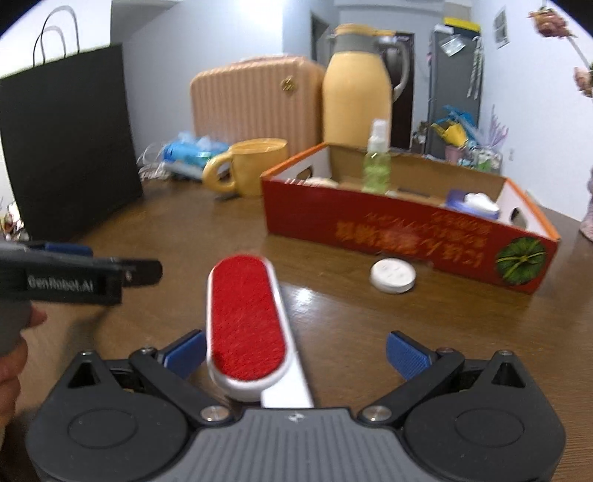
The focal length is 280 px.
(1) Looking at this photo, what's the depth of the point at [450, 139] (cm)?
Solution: About 207.0cm from the camera.
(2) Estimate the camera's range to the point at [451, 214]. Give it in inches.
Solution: About 8.6in from the camera.
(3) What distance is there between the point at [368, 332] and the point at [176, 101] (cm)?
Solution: It comes to 373.0cm.
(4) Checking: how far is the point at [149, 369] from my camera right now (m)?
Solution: 0.071m.
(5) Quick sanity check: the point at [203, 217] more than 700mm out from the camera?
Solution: no
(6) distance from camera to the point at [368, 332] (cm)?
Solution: I'd say 20.3cm.
